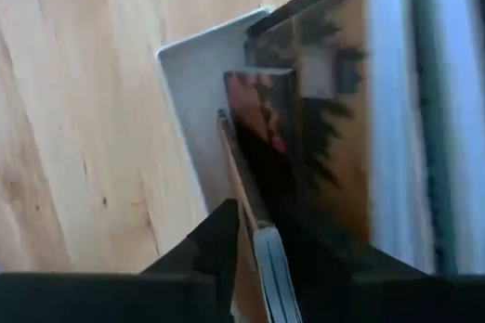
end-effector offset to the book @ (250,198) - Left by 0.3 centimetres, up by 0.2 centimetres, forward by 0.4 centimetres
